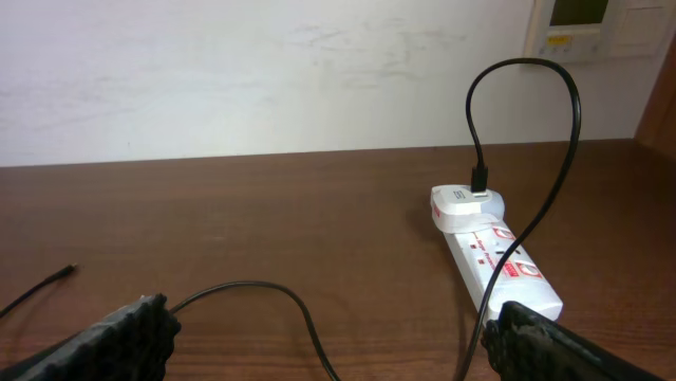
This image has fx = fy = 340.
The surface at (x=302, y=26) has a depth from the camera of fifty-three centimetres.
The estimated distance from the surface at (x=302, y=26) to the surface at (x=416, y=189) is thirty-one centimetres.
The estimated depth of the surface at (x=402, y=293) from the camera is thirty-two centimetres.
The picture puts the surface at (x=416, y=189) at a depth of fifty centimetres.
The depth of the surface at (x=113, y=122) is fifty-nine centimetres.
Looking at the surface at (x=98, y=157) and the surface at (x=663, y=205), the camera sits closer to the surface at (x=663, y=205).
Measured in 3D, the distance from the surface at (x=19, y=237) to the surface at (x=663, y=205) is eighty-two centimetres.
